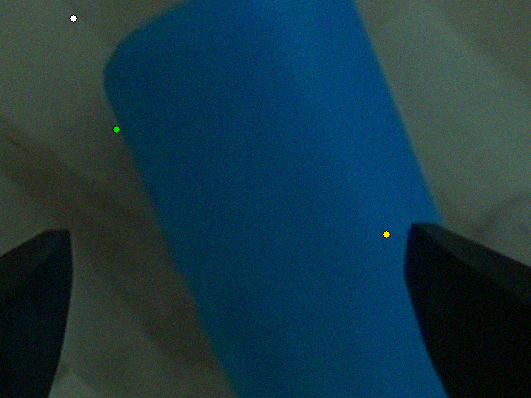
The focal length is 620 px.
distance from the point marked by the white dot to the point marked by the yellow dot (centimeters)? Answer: Around 12.3 centimetres, point to point.
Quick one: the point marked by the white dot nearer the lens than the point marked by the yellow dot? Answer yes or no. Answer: no
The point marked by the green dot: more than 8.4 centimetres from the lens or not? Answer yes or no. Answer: yes
